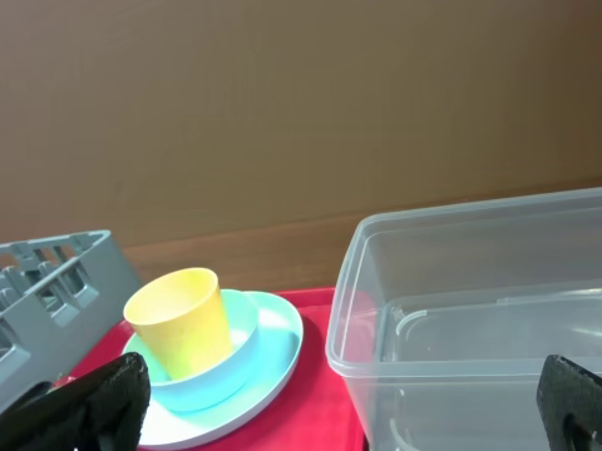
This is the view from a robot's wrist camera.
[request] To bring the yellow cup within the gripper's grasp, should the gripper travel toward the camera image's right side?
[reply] No.
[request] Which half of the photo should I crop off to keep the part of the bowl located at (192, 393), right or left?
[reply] Right.
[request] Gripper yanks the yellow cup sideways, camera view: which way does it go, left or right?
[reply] Right.
